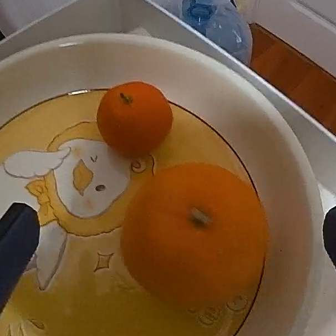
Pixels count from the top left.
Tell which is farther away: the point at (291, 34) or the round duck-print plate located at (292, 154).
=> point at (291, 34)
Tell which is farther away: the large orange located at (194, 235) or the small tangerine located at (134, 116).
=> small tangerine
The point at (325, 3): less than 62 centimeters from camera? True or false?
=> False.
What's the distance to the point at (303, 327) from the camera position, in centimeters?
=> 11
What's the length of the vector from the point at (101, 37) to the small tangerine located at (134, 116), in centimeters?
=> 6
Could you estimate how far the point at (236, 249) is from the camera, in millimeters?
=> 110
